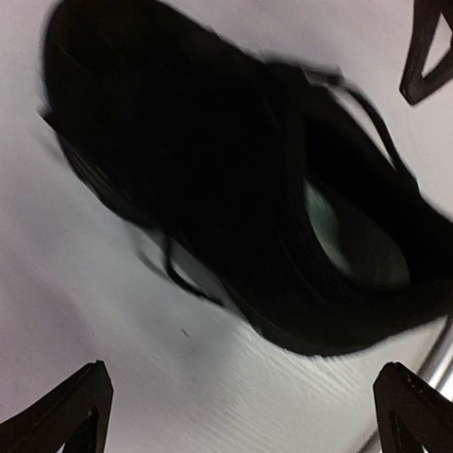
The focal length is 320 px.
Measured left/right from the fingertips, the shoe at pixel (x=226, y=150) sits 0.8 cm to the left.
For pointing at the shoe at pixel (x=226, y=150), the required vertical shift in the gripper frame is up.
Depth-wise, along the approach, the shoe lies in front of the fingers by 6.1 cm.
